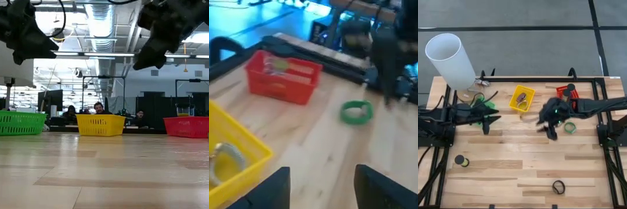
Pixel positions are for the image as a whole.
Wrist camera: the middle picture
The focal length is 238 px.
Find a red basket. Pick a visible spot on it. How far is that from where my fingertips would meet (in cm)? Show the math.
Where the fingertips would meet: pixel (325, 175), depth ≈ 11.0 cm
Red basket: pixel (282, 75), depth ≈ 49.3 cm
Ahead = object depth − fingertip depth = 49.3 − 11.0 = 38.3 cm
Right of the fingertips ≈ -5.4 cm
Down from the fingertips ≈ -14.0 cm
Distance = √(ahead² + right² + down²) = √(38.3² + (-5.4)² + (-14.0)²) = 41.1 cm
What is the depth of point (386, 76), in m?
0.270
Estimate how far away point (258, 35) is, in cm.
317.5
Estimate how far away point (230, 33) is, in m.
3.052
